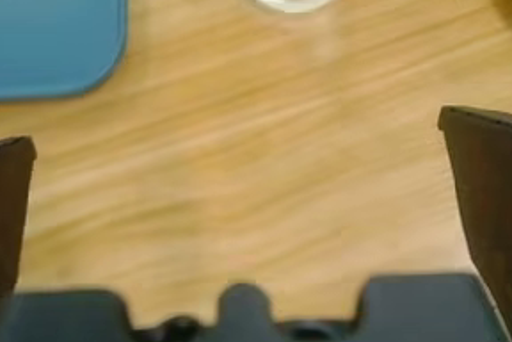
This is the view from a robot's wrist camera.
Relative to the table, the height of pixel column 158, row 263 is 0 inches.
